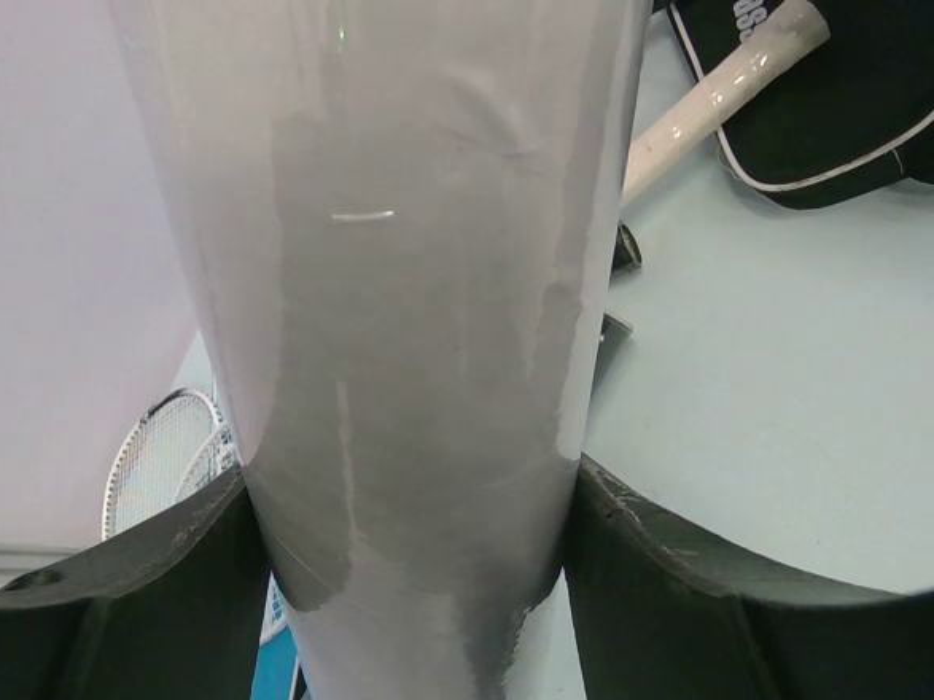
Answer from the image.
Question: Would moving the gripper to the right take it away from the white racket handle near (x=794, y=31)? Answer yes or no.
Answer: no

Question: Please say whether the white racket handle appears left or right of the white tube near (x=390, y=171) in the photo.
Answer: right

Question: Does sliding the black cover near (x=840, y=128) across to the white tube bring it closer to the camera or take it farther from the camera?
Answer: closer

